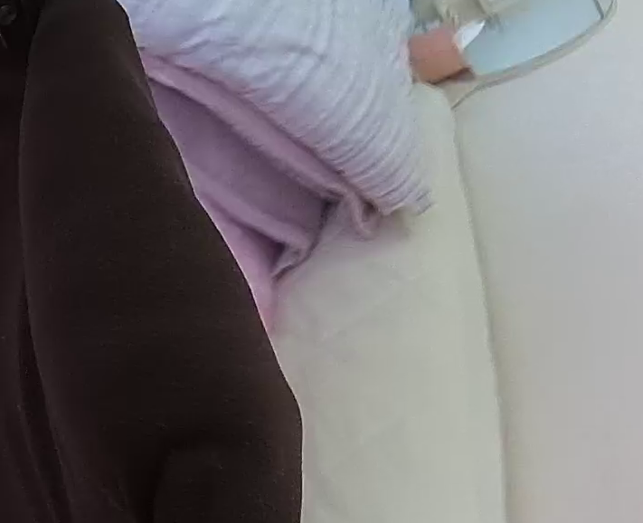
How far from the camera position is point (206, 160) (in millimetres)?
930

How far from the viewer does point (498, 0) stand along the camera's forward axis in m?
1.99

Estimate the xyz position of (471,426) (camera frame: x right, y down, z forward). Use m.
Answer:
(0.178, 0.183, 0.765)

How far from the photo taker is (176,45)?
2.623 feet

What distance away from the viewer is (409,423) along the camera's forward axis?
757 mm

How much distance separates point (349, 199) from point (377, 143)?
0.358ft

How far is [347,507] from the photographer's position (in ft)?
2.26

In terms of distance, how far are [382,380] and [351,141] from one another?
310 millimetres

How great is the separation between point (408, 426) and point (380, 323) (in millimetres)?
175

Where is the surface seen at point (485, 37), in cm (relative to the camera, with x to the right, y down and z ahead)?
(48.4, -65.4, 185.8)

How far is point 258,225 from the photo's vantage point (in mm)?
993

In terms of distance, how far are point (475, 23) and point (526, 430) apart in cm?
138.6

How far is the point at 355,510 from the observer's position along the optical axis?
680 millimetres

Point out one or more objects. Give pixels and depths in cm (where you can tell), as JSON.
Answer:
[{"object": "round glass side table", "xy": [540, 23]}, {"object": "pink blanket", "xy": [240, 178], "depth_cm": 95.5}, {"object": "striped lilac pillow", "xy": [286, 41], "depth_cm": 82.9}]

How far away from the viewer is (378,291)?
0.94 meters
